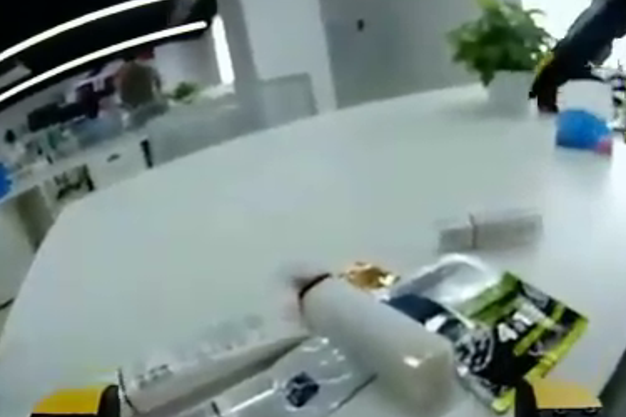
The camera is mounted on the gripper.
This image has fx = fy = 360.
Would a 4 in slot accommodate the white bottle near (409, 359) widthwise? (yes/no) Yes
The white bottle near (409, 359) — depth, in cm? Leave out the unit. 20.0
